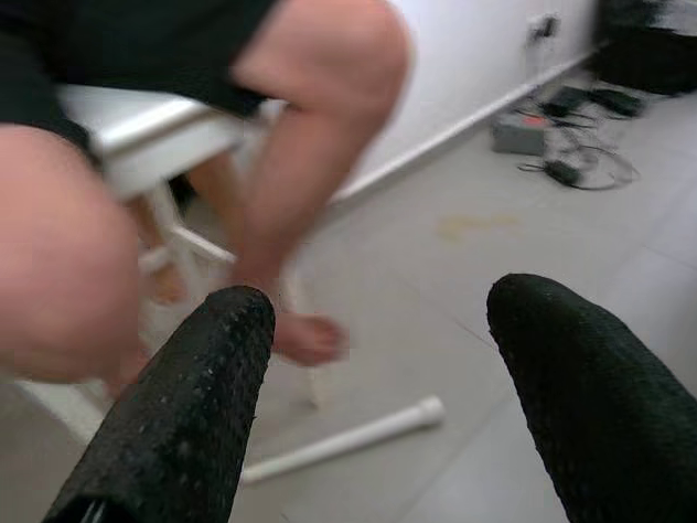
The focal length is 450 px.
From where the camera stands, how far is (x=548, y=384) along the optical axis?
0.256ft

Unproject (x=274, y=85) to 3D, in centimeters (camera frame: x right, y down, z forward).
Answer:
(-6.8, -16.0, 40.9)

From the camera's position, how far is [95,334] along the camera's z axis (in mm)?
222

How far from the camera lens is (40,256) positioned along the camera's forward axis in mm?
203

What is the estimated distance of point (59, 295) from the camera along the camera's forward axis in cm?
20.7

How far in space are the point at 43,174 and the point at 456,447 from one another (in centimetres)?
80.5

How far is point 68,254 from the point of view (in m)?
0.208

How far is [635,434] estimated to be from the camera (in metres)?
0.059

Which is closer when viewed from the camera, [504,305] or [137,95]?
[504,305]

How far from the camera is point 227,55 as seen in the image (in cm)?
40.8

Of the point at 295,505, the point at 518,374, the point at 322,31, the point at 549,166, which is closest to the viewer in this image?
the point at 518,374

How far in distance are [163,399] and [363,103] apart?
0.387m

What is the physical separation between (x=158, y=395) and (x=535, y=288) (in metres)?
0.072

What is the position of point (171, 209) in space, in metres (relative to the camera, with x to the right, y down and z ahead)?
(-0.329, -0.098, 0.841)

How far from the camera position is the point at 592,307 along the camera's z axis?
8.0cm

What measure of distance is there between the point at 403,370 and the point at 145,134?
71.1 centimetres

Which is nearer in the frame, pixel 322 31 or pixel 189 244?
pixel 322 31

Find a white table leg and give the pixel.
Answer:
[347,439]
